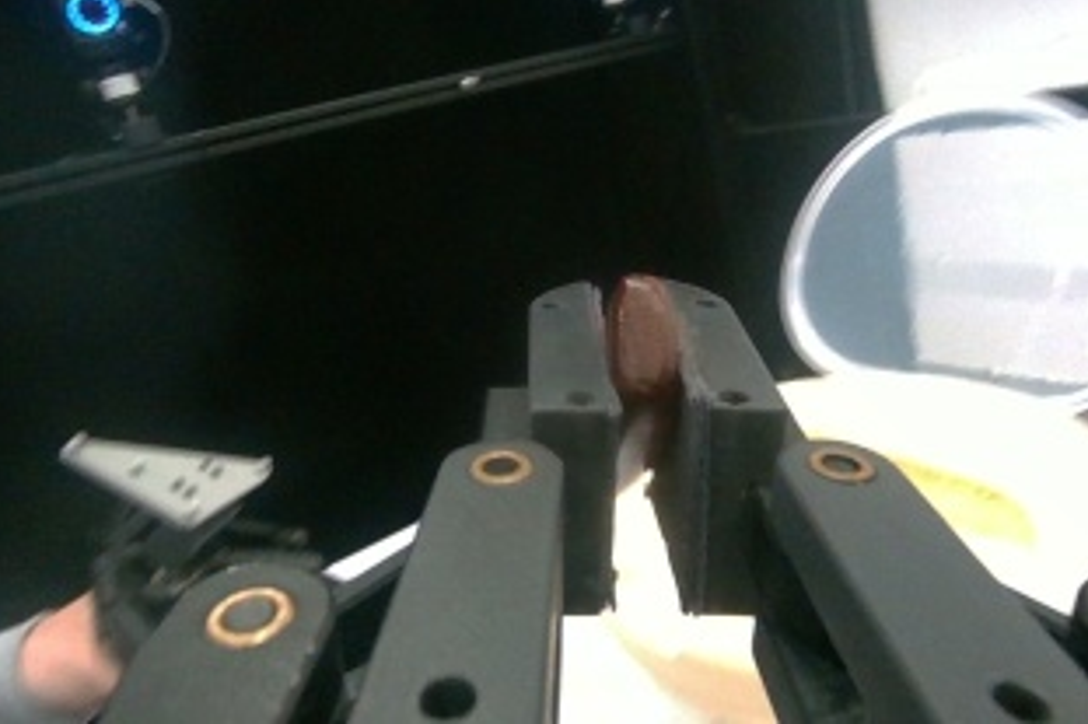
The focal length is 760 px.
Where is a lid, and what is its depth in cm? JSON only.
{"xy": [981, 260], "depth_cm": 31.0}
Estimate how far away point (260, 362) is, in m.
1.19
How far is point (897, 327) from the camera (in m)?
0.34
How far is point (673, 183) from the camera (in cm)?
156.5
